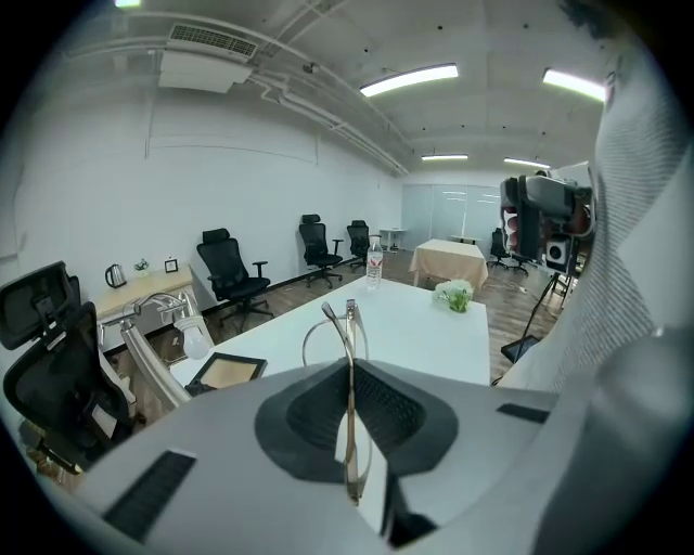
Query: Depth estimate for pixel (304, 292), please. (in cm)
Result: It's roughly 265.8 centimeters from the lens.
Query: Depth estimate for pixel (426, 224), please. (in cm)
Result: It's roughly 486.0 centimeters from the lens.
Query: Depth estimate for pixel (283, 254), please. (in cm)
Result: It's roughly 267.5 centimeters from the lens.
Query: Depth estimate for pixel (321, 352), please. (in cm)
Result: It's roughly 39.5 centimeters from the lens.
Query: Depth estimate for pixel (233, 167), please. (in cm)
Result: It's roughly 165.1 centimeters from the lens.
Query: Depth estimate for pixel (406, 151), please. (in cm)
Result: It's roughly 405.6 centimeters from the lens.
